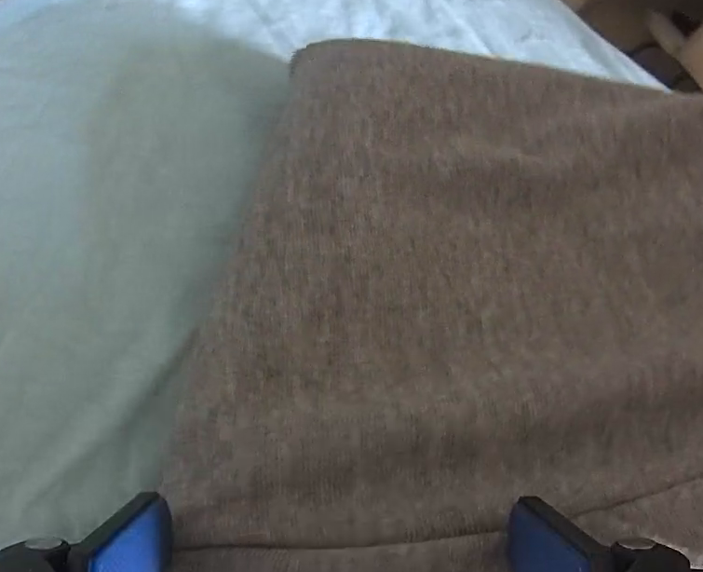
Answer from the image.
Query: Less than 70 centimeters from the camera: is that where point (485, 16) is?
A. Yes
B. No
Result: A.
Query: Need depth of point (603, 444) from the camera.
A. 14.4 centimeters
B. 2.5 centimeters
C. 8.0 centimeters
D. 4.5 centimeters
Result: A.
Query: Let me know the depth of point (67, 353).
A. 19.3 centimeters
B. 34.5 centimeters
Result: A.
Query: Work out how far point (332, 381) is from the camera's viewpoint.
A. 22.2 centimeters
B. 33.5 centimeters
C. 14.8 centimeters
D. 9.8 centimeters
Result: C.
